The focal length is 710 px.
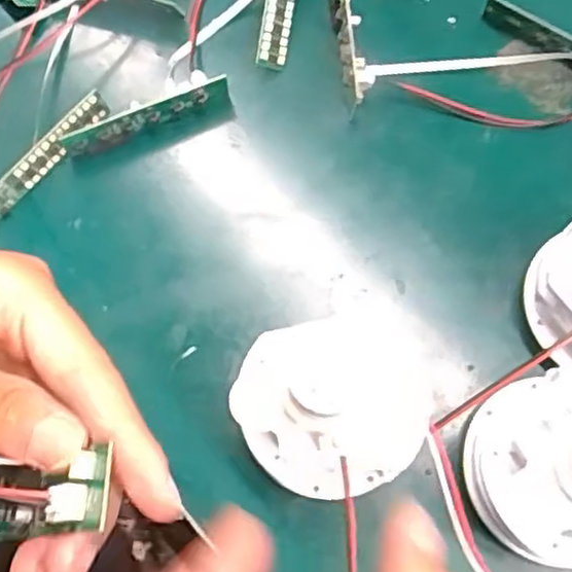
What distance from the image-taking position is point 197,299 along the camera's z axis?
0.327 metres

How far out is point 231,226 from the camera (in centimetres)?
33.7

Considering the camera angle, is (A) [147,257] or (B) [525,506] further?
(A) [147,257]

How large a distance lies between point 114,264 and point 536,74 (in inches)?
8.84

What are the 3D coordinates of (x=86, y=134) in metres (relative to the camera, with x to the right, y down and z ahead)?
(-0.094, -0.072, 0.333)

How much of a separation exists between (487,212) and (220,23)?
165mm

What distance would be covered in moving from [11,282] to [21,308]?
1.0 cm

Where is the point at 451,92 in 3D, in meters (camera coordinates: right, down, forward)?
(0.080, -0.094, 0.342)

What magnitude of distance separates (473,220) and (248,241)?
0.104 m

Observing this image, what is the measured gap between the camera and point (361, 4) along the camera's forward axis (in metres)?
0.366

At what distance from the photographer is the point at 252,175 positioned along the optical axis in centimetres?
34.1

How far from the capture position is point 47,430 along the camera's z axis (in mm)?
193

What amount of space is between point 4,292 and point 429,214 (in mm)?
194

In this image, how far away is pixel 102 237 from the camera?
0.339 meters

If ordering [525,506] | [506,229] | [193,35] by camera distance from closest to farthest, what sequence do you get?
[525,506], [506,229], [193,35]

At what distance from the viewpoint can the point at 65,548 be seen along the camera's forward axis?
0.188m

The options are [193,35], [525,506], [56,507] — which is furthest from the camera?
[193,35]

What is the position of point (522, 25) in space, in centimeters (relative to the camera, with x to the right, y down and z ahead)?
(11.4, -12.6, 34.0)

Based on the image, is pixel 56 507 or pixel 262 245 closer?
pixel 56 507

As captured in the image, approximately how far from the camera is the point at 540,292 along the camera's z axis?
0.948 feet

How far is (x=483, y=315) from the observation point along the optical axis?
0.317 metres

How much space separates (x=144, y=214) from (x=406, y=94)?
14.0 cm

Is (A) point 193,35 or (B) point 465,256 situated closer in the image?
(B) point 465,256
